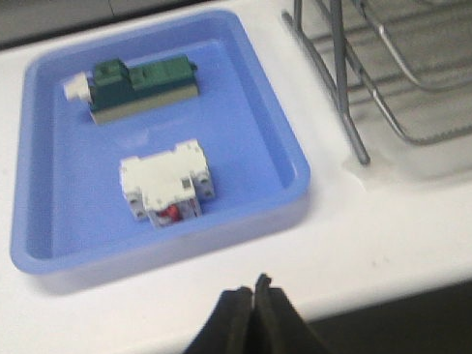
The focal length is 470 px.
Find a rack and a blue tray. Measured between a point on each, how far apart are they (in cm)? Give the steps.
Rack: at (436, 45), depth ≈ 51.0 cm
Blue tray: at (73, 218), depth ≈ 44.5 cm
Difference in the image plane ≈ 40.7 cm
Depth difference = 51.0 - 44.5 = 6.5 cm
Total distance = √(difference in the image plane² + depth difference²) = √(40.7² + 6.5²) = 41.2 cm
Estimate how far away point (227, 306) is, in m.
0.11
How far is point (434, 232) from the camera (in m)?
0.38
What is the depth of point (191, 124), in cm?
50.5
